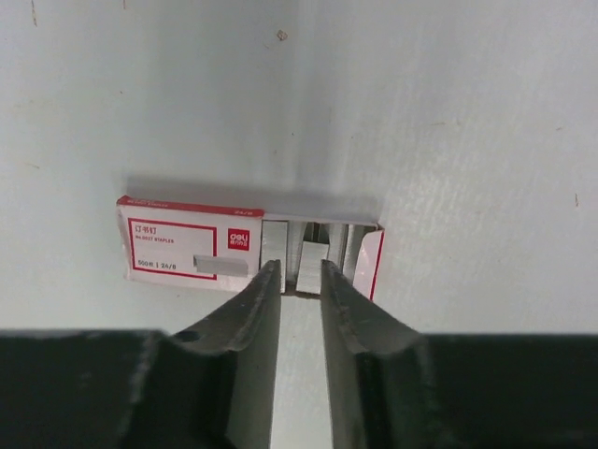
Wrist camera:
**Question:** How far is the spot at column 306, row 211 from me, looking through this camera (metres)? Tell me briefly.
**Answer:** Around 0.167 meters.

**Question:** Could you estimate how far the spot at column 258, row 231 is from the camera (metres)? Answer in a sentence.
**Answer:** It's 0.158 meters away.

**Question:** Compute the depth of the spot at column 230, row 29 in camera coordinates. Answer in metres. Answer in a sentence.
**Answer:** Its depth is about 0.145 meters.

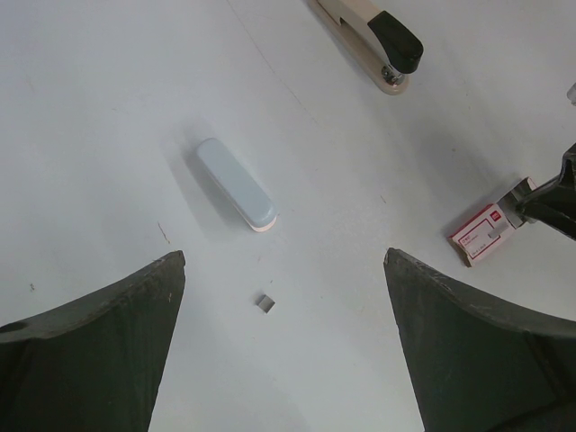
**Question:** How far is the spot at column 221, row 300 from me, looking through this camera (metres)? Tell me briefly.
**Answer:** Around 0.360 meters.

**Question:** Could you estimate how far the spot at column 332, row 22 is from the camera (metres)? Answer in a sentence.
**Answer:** It's 0.398 meters away.

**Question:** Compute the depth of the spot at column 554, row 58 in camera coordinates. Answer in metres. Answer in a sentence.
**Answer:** Its depth is about 0.423 meters.

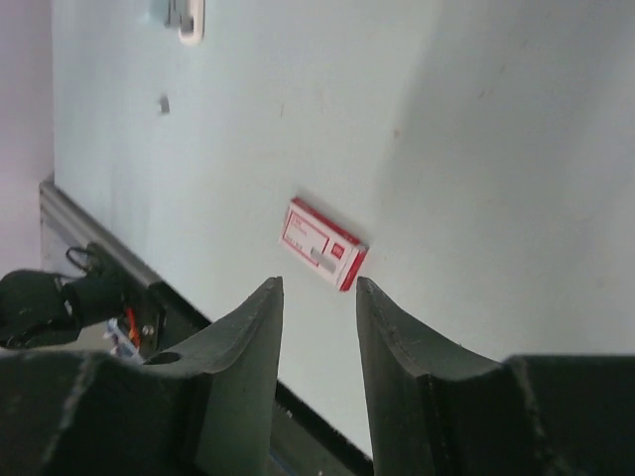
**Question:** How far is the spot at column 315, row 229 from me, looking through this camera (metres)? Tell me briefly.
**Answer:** Around 0.291 meters.

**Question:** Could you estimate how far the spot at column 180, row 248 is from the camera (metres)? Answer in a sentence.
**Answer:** It's 0.436 meters away.

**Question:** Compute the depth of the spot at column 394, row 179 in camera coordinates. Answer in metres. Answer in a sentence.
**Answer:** Its depth is about 0.258 meters.

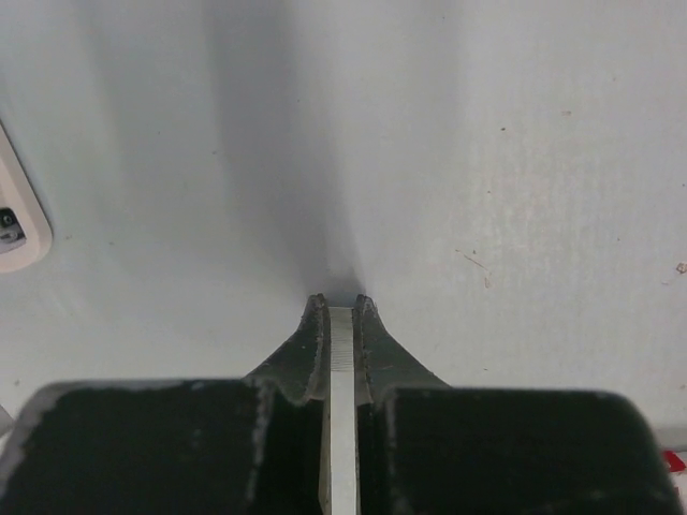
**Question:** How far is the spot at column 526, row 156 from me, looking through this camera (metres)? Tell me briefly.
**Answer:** Around 0.135 meters.

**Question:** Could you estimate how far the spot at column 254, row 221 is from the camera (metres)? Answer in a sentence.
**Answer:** It's 0.149 meters away.

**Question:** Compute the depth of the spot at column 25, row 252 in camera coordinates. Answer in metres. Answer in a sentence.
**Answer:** Its depth is about 0.151 meters.

